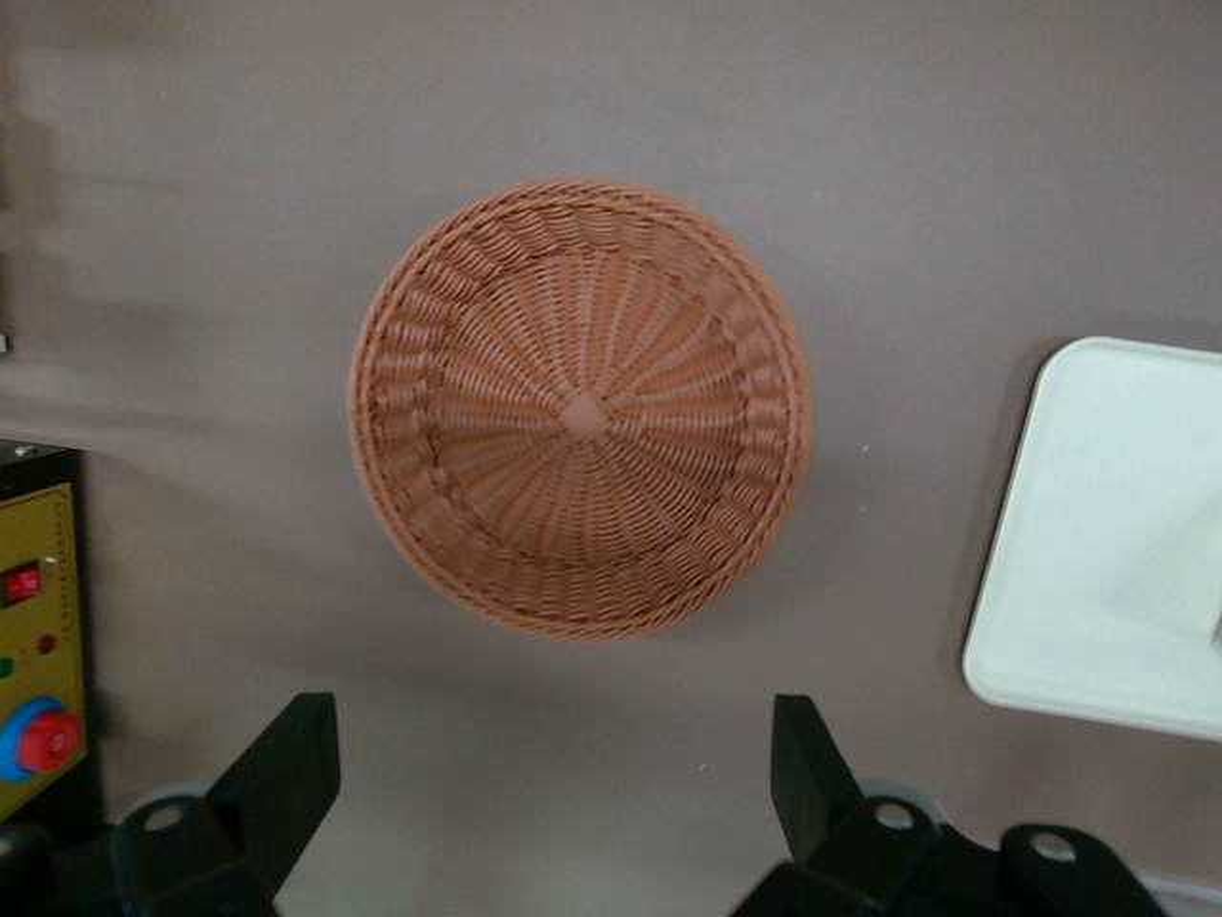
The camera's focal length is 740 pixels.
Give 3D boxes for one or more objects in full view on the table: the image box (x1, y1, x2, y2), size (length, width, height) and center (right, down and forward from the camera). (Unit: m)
1. brown wicker basket: [349, 180, 811, 640], [0.282, 0.280, 0.060], [-0.021, -0.028, 0.494] m

